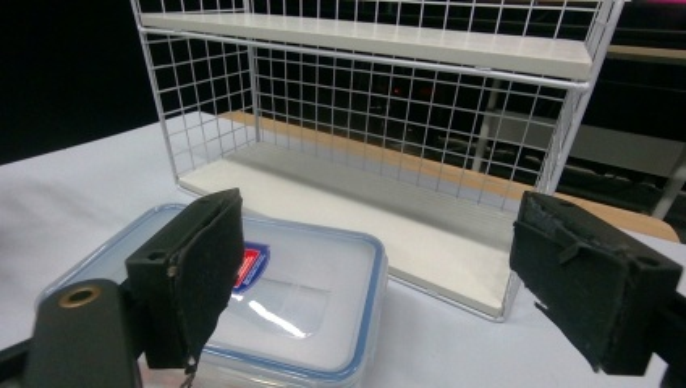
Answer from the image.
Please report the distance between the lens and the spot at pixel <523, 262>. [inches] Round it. 4 in
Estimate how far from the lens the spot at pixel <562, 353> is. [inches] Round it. 10 in
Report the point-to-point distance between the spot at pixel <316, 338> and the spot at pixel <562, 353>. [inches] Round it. 8 in
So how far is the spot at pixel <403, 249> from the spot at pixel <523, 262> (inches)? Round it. 10 in
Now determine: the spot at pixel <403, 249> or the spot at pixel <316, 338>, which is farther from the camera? The spot at pixel <403, 249>
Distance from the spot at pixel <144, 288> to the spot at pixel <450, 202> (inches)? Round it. 15 in
